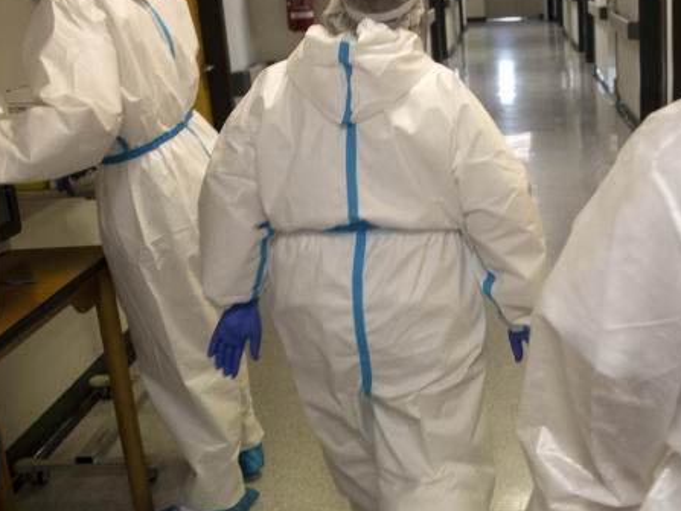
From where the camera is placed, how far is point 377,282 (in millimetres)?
1903

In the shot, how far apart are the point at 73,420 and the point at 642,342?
2.64 meters

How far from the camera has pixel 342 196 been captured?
74.2 inches

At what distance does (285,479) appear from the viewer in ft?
9.15

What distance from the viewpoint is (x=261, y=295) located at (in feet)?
7.16

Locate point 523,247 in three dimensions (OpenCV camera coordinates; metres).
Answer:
(0.37, -0.02, 1.92)

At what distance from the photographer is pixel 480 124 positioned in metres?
1.88

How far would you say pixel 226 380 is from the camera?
2.59m

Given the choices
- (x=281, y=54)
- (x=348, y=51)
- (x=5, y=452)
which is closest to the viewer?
(x=348, y=51)

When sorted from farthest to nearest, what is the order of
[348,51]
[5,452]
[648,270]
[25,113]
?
[5,452], [25,113], [348,51], [648,270]

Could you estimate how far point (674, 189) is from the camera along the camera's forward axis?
889 millimetres

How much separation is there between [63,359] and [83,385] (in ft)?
0.52

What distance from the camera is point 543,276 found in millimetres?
1937

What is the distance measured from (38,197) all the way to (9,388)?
1.86 ft

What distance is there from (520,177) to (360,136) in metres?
0.34

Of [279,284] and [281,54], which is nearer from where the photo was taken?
[279,284]

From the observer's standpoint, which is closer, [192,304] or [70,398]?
[192,304]

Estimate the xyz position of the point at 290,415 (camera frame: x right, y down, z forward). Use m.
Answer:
(-0.16, 0.52, 3.17)

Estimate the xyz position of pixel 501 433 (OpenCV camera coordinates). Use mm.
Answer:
(494, 547, 2890)

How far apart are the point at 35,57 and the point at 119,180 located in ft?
1.13

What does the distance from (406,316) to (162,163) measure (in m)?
0.88

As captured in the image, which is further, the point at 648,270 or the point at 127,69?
the point at 127,69

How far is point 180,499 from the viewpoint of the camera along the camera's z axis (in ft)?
8.62
